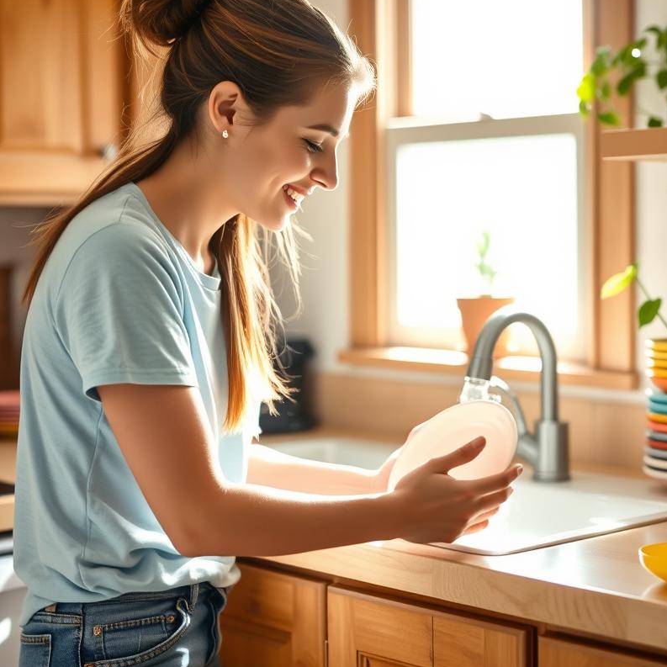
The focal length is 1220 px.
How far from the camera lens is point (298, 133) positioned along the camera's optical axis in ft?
4.95

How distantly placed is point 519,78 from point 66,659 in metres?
1.64

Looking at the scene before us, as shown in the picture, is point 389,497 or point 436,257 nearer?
point 389,497

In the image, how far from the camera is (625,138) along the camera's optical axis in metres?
1.94

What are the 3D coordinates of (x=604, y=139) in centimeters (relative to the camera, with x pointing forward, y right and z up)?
(197, 44, 31)

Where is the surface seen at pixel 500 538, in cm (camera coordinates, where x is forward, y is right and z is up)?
(201, 28, -34)

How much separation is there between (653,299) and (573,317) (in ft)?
1.01

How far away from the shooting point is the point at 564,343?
2519mm

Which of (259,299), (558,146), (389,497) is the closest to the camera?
(389,497)

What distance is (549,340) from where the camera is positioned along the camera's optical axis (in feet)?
7.17

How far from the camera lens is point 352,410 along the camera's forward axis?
286 cm

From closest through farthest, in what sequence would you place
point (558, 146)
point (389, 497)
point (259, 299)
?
point (389, 497), point (259, 299), point (558, 146)

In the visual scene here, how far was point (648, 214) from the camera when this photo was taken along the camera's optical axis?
7.48 feet

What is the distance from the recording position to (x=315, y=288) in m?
2.96

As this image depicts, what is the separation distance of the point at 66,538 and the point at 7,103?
1463 millimetres

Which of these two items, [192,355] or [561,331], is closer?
[192,355]

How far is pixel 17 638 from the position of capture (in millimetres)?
2142

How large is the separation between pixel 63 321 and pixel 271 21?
1.50 feet

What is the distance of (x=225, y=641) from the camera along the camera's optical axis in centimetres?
207

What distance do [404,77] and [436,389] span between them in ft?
2.40

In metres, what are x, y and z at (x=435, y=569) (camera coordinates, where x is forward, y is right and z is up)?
(1.66, 0.14, -0.32)

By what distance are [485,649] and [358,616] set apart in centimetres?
25

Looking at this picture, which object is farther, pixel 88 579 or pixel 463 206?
pixel 463 206
